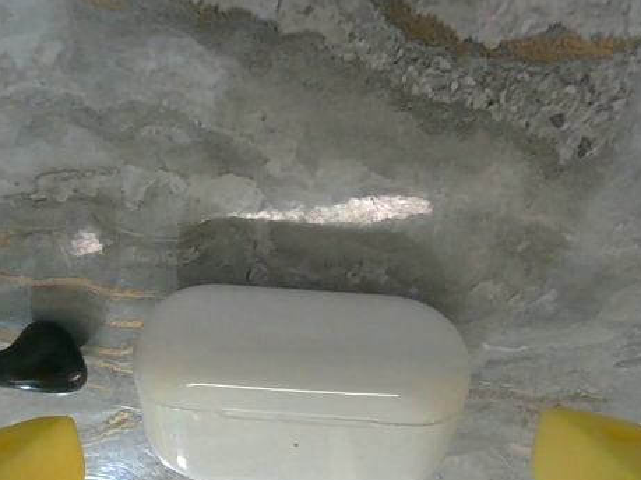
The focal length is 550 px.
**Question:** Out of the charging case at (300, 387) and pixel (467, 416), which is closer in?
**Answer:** The charging case at (300, 387).

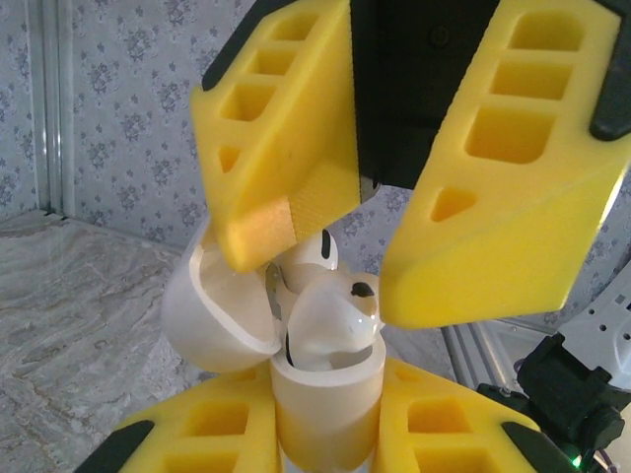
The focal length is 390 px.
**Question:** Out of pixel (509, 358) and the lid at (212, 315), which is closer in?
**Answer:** The lid at (212, 315).

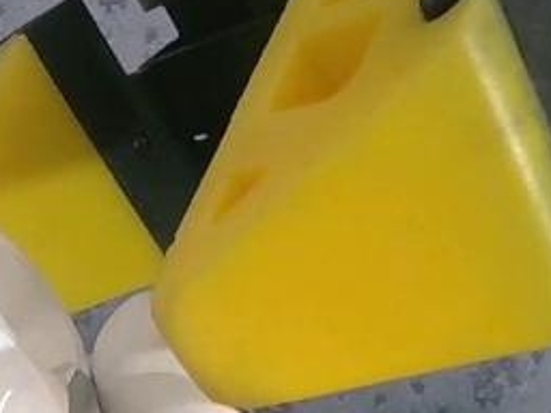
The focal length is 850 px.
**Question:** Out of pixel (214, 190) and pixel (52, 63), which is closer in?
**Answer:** Pixel (214, 190).

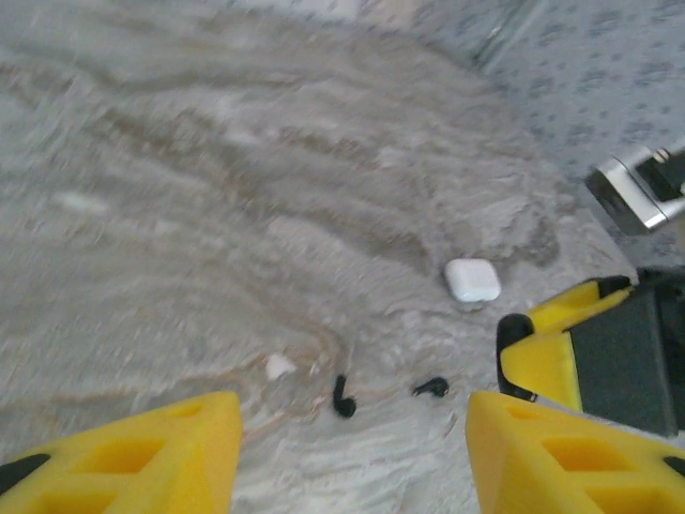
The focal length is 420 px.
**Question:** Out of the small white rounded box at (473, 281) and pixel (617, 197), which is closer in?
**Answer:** Pixel (617, 197).

